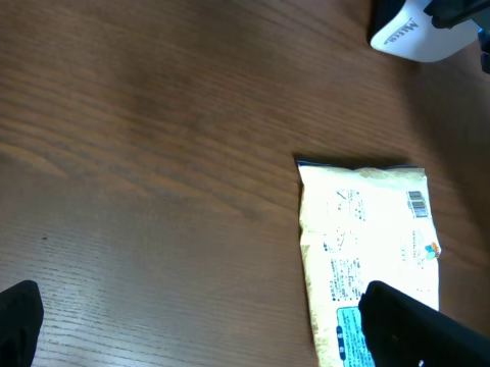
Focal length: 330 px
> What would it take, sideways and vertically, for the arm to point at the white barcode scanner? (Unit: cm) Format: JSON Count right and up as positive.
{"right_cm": 19.9, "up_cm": 6.1}
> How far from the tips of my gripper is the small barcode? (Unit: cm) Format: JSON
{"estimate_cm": 28.4}
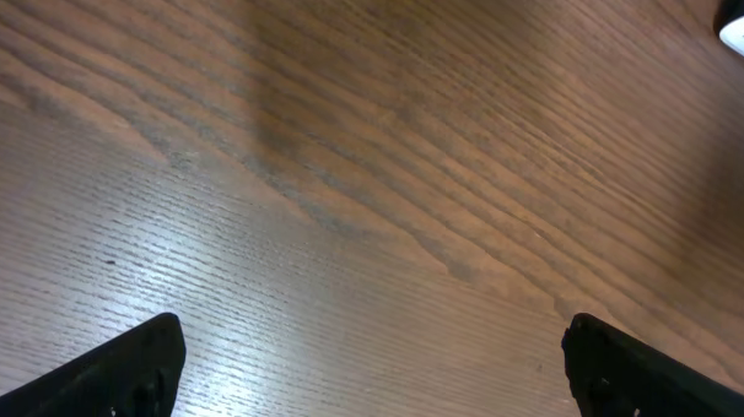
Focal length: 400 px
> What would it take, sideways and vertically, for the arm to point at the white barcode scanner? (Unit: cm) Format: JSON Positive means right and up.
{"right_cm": 21.5, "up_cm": 6.1}
